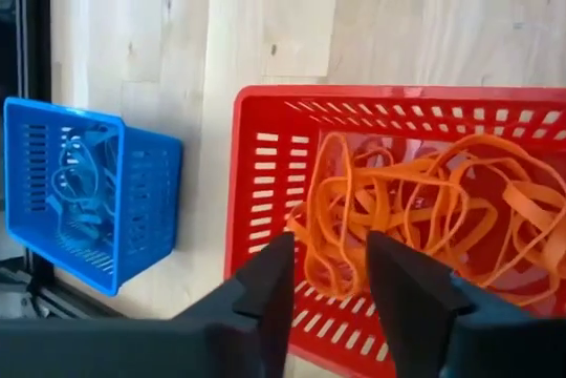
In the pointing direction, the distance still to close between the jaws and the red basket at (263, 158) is 65 mm.
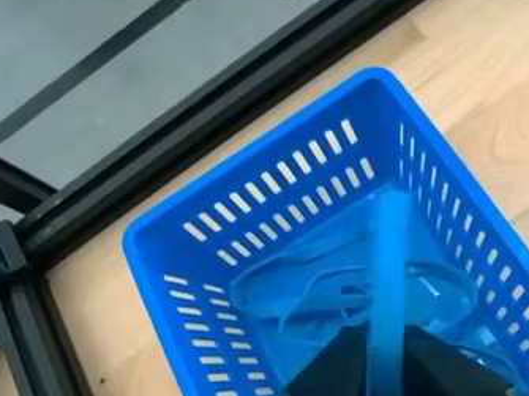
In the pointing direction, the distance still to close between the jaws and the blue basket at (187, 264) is 95 mm.
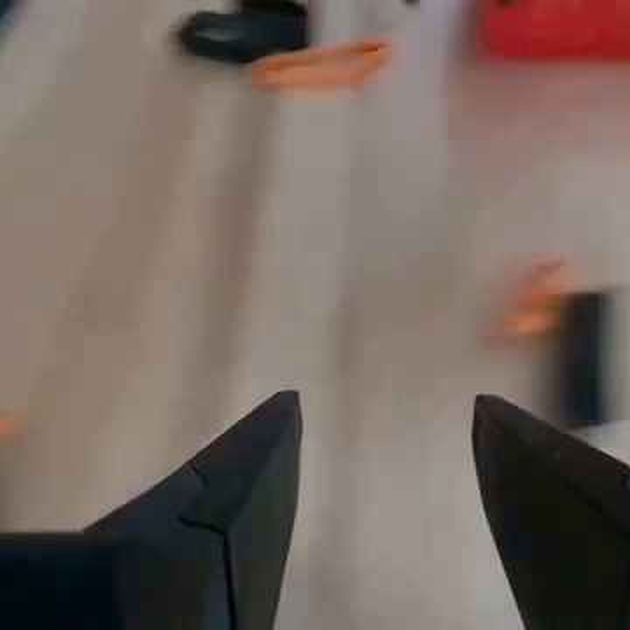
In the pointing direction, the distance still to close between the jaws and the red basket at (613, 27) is 240 mm.
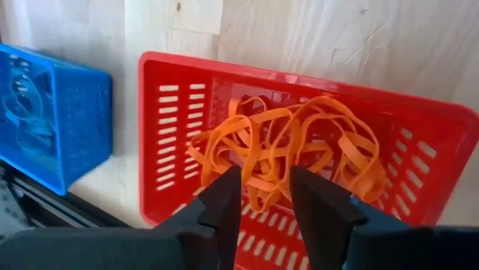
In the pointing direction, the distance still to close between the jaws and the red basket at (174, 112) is 61 mm.
